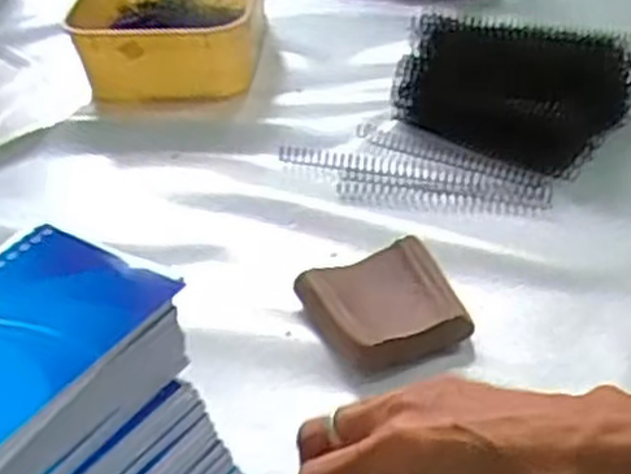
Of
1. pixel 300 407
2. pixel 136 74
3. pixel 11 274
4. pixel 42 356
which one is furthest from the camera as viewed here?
pixel 136 74

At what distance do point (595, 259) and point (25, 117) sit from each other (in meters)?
0.502

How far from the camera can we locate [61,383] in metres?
0.320

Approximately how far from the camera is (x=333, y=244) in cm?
59.4

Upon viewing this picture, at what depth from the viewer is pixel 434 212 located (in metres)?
0.624

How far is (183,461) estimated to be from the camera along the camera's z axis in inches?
15.35

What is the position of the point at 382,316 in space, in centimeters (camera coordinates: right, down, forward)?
(3.9, 4.6, 50.9)

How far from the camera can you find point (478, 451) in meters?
0.330

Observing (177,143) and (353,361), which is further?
(177,143)

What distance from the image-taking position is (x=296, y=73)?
81.3 cm

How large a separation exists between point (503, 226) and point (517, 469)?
0.984 feet

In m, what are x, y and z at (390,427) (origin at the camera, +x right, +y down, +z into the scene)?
(0.029, 0.075, 0.340)

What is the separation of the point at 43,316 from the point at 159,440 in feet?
0.245

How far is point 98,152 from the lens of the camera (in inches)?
28.56

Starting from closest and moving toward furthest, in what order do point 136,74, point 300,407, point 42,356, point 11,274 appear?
point 42,356
point 11,274
point 300,407
point 136,74

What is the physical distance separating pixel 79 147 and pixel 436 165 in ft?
0.948

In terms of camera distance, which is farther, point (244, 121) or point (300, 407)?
point (244, 121)

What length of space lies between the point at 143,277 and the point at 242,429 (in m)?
0.143

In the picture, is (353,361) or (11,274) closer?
(11,274)

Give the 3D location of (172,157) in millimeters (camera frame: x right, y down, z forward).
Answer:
(-115, -64, 725)

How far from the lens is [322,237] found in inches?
23.70

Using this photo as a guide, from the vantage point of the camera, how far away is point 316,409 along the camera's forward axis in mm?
483

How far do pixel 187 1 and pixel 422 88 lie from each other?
32.2 centimetres
